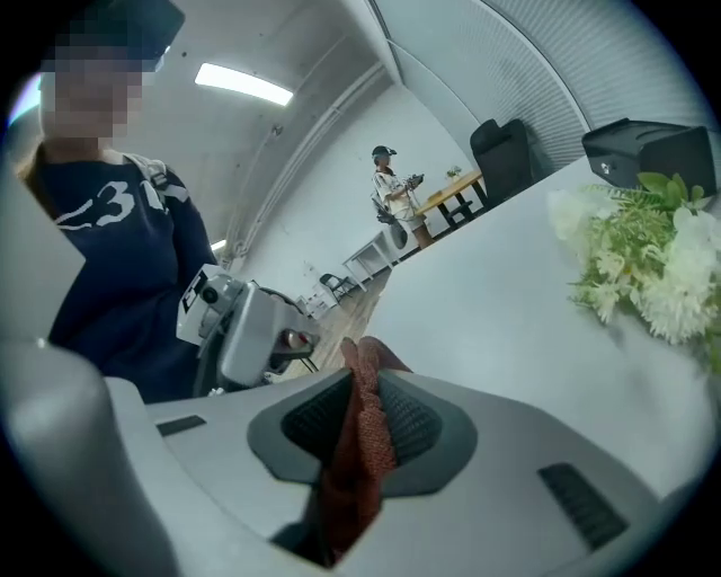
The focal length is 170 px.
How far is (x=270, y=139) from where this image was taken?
2.104m

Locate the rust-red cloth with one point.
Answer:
(358, 475)

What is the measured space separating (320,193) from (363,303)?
7.307 feet

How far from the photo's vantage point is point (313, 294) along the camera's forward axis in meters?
3.911

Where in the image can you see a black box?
(648, 152)

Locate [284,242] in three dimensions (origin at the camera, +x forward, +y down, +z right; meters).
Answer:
(3.670, -1.016, -1.861)

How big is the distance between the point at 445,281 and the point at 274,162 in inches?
150.01

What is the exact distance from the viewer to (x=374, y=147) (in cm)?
233.3

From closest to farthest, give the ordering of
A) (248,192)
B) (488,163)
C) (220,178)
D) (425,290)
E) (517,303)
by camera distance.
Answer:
(517,303), (425,290), (488,163), (220,178), (248,192)

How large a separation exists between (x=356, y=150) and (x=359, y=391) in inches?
131.60

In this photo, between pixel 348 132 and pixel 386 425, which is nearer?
pixel 386 425

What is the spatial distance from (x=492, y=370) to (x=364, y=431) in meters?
0.119

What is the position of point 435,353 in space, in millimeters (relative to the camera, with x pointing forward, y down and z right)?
(185, 78, 83)

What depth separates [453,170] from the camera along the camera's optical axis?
1584mm

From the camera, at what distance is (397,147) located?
2226mm

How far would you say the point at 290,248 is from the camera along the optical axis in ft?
12.082

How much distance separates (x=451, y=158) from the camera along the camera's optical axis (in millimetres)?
2031

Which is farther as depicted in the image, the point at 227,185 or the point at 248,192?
the point at 248,192

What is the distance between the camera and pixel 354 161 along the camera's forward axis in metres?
2.539
